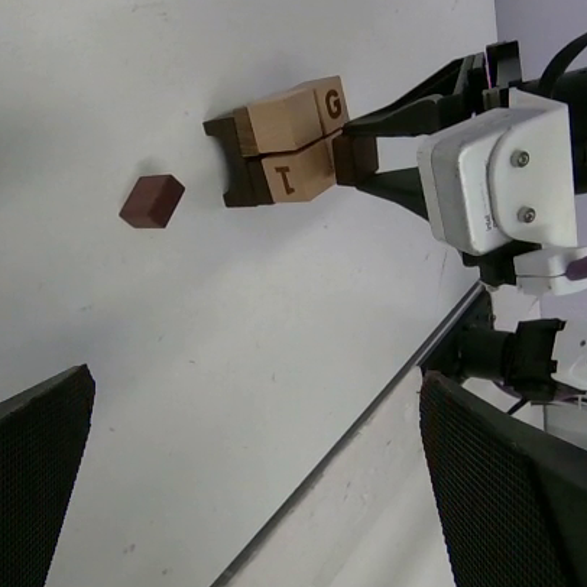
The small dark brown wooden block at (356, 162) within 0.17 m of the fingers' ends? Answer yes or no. No
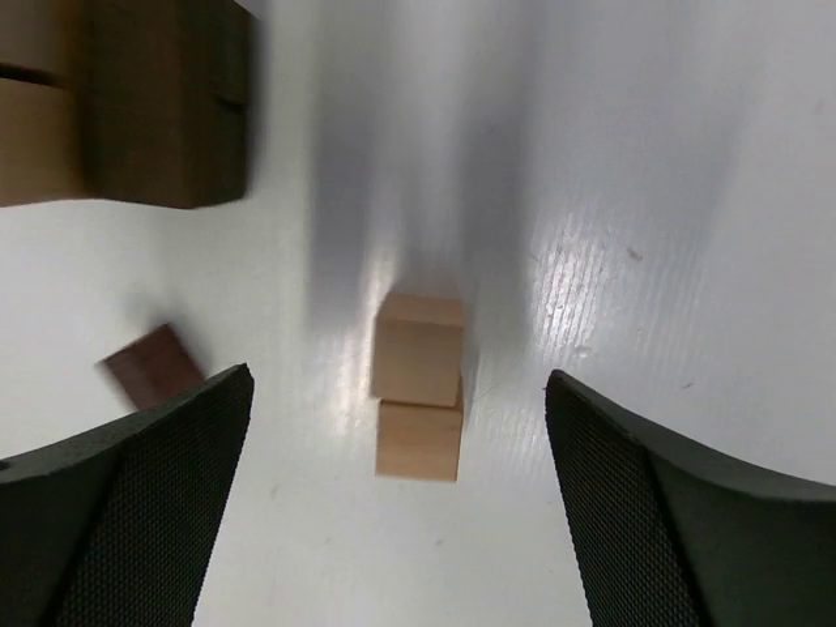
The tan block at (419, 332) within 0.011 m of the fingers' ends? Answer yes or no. No
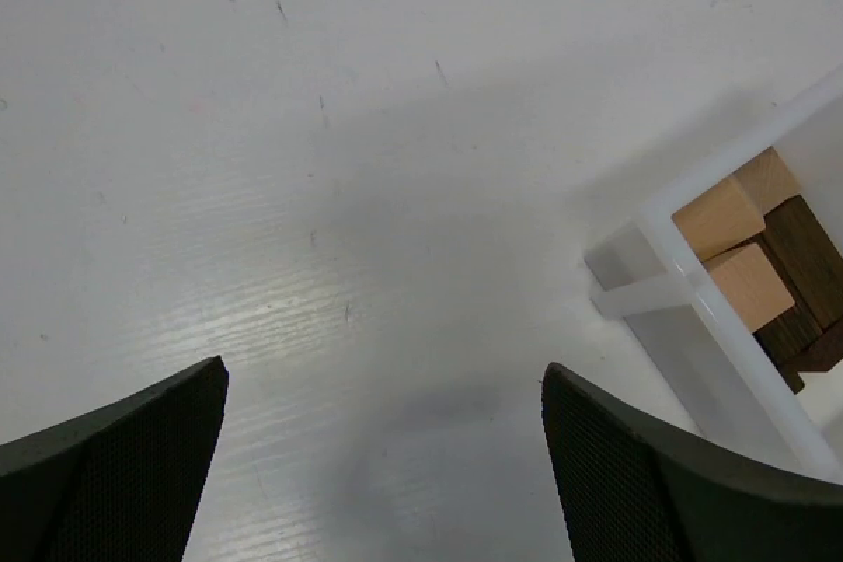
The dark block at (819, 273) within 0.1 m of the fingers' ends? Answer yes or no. No
